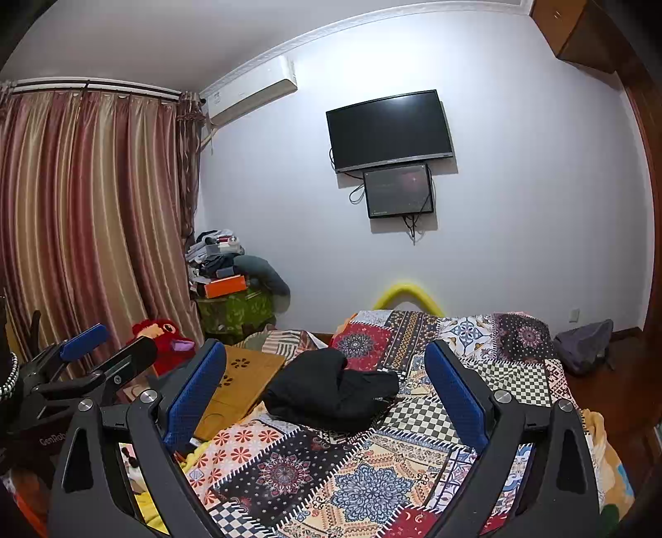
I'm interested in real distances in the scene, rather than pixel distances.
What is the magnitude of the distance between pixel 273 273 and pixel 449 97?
1.644 meters

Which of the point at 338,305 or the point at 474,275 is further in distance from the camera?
the point at 338,305

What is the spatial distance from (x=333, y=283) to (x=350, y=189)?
0.633m

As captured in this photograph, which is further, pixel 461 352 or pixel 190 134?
pixel 190 134

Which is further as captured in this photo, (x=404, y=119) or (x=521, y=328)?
(x=404, y=119)

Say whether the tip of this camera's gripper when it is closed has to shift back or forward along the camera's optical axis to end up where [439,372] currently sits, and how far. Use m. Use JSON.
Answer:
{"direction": "back", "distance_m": 0.039}

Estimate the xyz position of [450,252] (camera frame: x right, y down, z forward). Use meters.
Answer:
(0.742, -0.122, 1.361)

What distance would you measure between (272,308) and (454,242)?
1.370 meters

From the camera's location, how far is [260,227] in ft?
6.174

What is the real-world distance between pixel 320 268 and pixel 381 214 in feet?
1.881

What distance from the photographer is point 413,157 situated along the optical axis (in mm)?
1256

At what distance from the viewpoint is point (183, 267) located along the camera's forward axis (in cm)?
169.4

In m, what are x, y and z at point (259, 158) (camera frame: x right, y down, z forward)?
(-0.480, -0.864, 1.749)

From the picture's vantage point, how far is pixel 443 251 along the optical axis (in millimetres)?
1377

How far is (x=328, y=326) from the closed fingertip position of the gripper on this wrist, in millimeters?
1747

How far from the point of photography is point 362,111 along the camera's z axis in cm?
130.7

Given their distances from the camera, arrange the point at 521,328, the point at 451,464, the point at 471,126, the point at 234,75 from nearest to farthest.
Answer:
the point at 451,464, the point at 521,328, the point at 471,126, the point at 234,75

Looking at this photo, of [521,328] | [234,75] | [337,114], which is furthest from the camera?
[234,75]

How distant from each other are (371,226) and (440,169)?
1.807ft

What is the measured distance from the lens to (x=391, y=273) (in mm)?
1550

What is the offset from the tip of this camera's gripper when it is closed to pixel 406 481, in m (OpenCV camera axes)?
(0.139, 0.314, 0.178)

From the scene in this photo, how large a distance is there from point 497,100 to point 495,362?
4.729 ft

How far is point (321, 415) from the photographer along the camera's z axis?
46.5 centimetres

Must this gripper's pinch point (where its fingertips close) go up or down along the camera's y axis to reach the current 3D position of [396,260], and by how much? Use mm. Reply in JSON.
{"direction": "up", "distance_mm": 116}

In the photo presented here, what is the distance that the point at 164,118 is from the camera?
157.9 centimetres

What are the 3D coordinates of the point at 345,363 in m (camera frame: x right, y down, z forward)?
(0.054, 0.216, 0.586)

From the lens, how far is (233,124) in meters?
1.787
